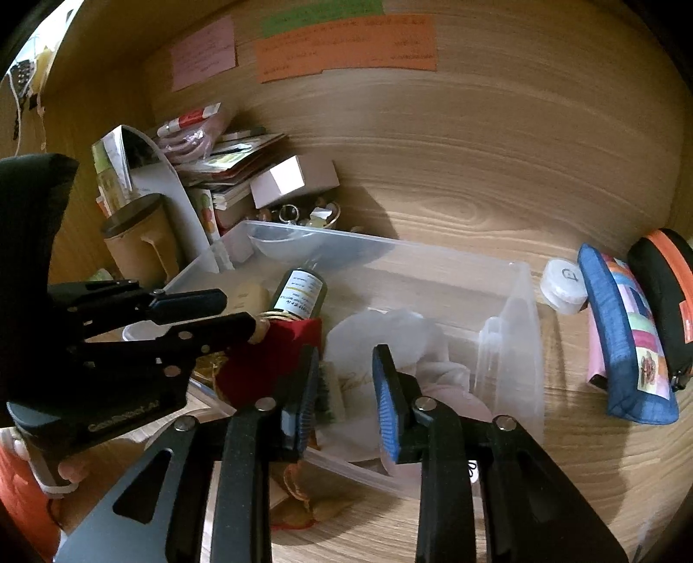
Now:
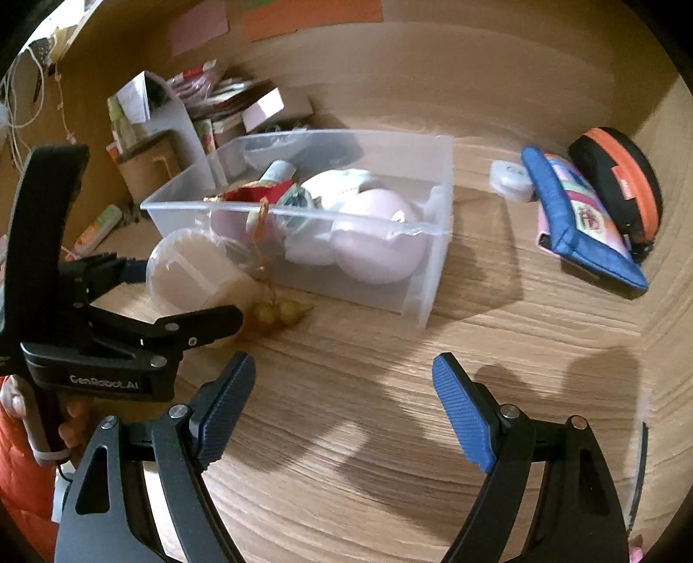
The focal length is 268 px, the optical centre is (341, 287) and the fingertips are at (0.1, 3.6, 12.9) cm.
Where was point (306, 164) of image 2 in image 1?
[333, 269]
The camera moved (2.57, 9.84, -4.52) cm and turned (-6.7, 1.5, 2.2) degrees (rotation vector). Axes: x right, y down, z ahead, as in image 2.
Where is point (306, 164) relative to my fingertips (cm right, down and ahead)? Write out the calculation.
In image 1: (333, 269)
Lens distortion: too large to triangulate
Depth ≈ 28.4 cm
Right of the camera ≈ -4.0 cm
Down from the camera ≈ -14.2 cm
From the fingertips = (right, down, depth) - fingertips = (-4.0, -14.2, 28.4) - (0.1, 3.6, 12.9) = (-4.1, -17.8, 15.5) cm
Between the fingers? no
